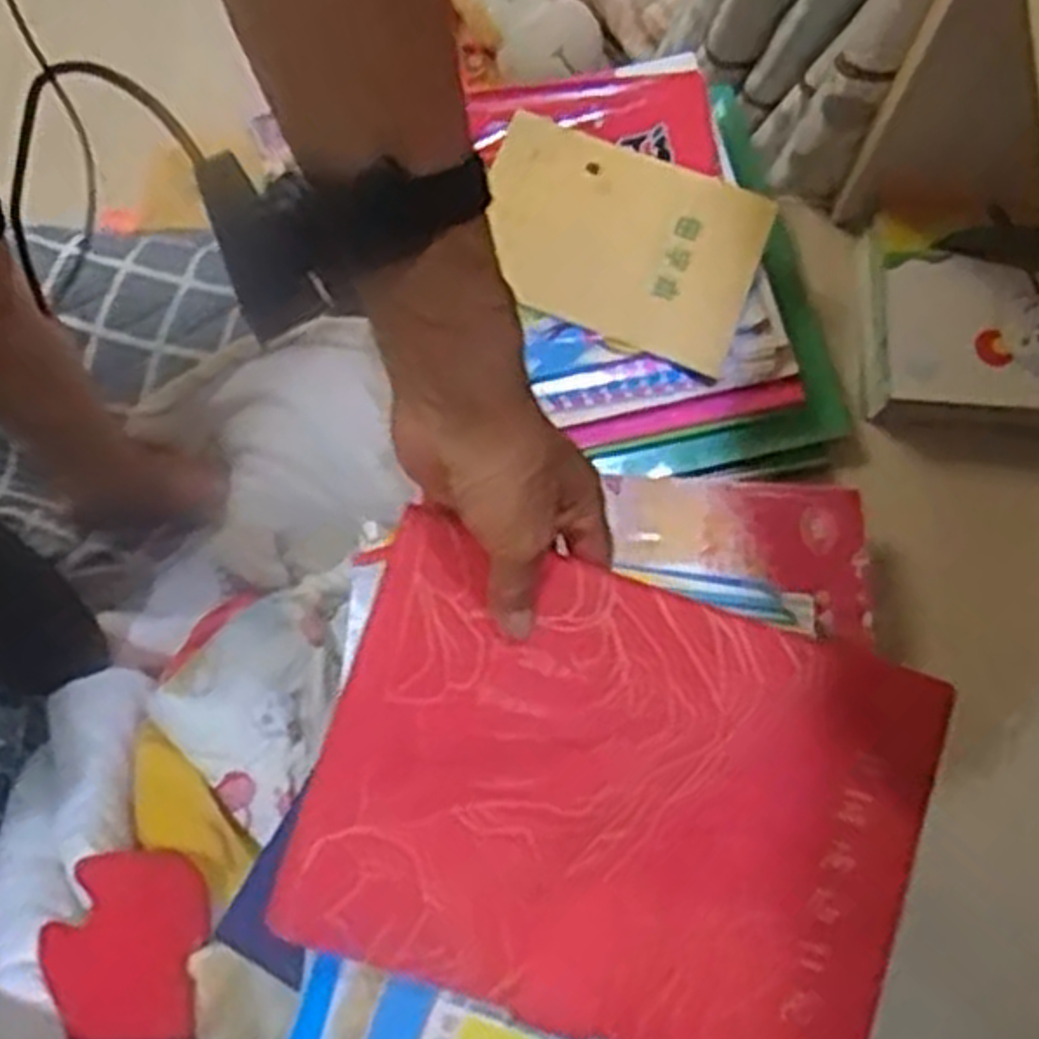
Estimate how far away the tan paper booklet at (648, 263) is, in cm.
80.4
